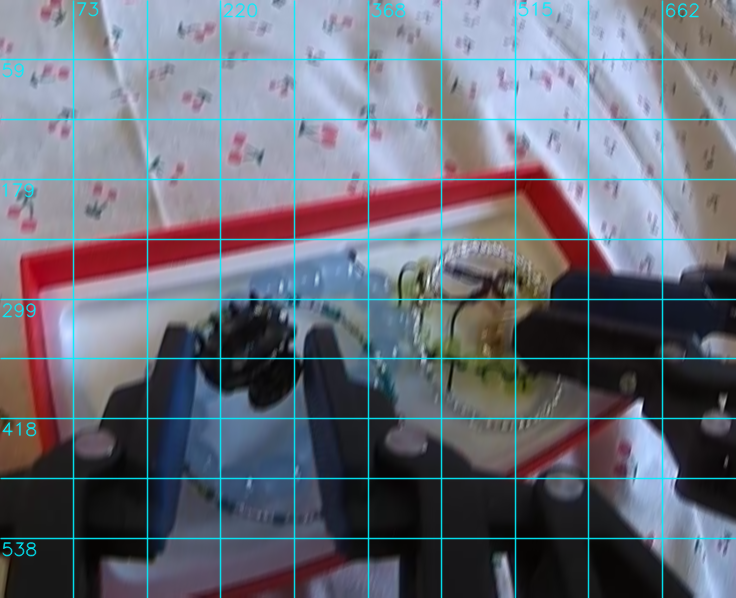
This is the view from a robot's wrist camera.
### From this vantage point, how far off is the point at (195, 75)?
I'd say 21.1 cm.

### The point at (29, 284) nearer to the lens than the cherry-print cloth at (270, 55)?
yes

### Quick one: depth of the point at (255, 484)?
Roughly 11.8 cm from the viewpoint.

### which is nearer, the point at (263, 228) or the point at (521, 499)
The point at (521, 499) is nearer.

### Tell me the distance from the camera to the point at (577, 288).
About 16.0 cm.

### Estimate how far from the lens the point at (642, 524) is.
It's about 18.8 cm away.

